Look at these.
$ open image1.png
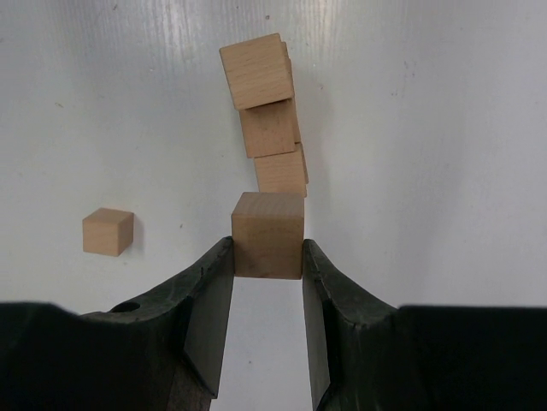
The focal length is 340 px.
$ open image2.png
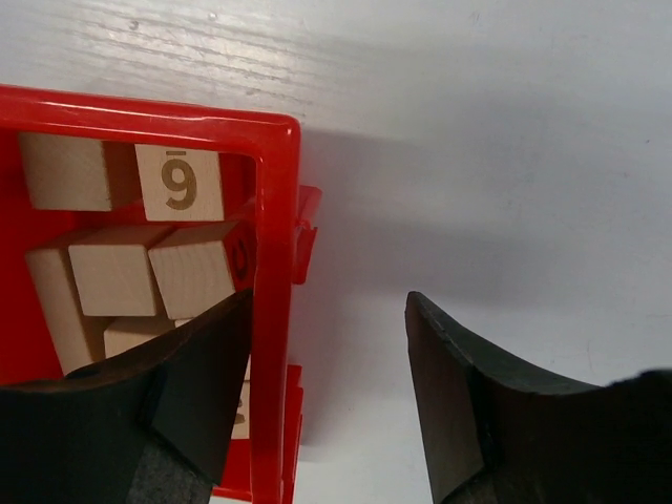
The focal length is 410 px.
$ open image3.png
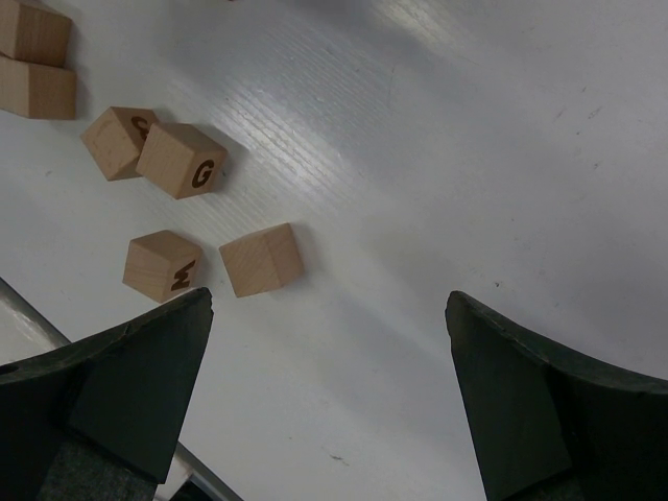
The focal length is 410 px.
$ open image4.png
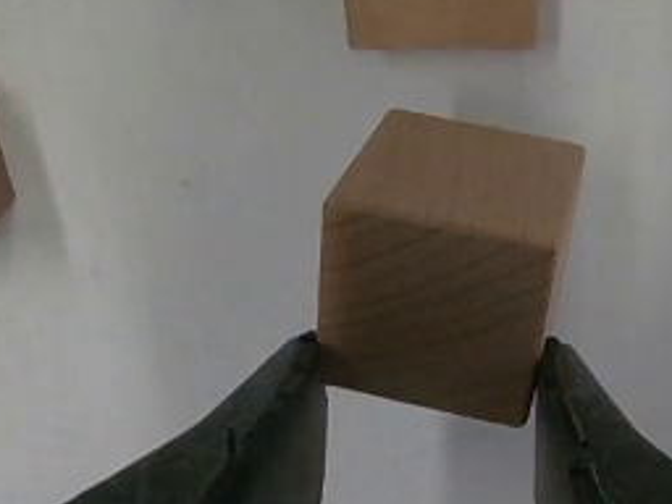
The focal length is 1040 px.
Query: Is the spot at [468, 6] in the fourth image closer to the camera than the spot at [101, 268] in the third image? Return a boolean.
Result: true
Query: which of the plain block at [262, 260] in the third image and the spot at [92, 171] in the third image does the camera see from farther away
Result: spot at [92, 171] in the third image
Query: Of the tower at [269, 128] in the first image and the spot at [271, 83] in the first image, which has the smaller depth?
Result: spot at [271, 83] in the first image
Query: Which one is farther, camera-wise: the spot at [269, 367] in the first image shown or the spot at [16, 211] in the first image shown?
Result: spot at [269, 367] in the first image shown
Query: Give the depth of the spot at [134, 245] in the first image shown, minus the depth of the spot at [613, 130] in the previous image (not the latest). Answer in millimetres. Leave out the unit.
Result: 132
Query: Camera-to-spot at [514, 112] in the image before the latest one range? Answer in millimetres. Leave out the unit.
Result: 186
